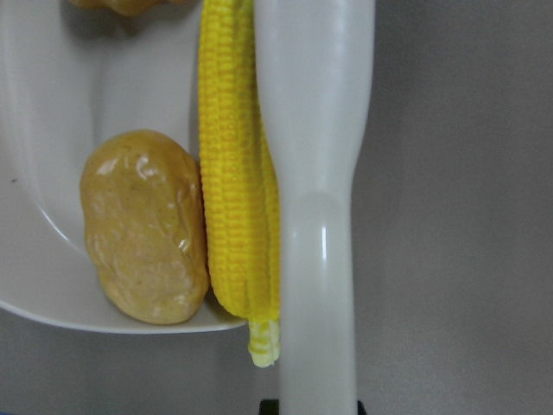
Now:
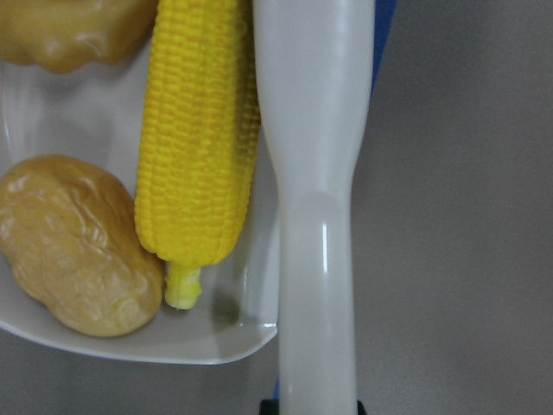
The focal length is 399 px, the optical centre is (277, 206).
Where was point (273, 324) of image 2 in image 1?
hidden
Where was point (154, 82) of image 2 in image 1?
moved
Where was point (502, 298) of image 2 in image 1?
[519, 235]
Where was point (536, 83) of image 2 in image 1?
[525, 21]
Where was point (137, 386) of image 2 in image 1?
[179, 368]
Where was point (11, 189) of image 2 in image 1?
moved
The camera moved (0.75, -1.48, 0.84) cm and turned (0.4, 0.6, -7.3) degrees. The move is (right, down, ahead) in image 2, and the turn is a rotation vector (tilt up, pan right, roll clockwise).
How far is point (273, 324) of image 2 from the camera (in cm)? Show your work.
Same point in image 1: hidden, so can't triangulate
Depth ≈ 22.4 cm
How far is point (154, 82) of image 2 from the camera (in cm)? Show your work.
Same point in image 1: it moved, so can't triangulate
Depth ≈ 15.4 cm
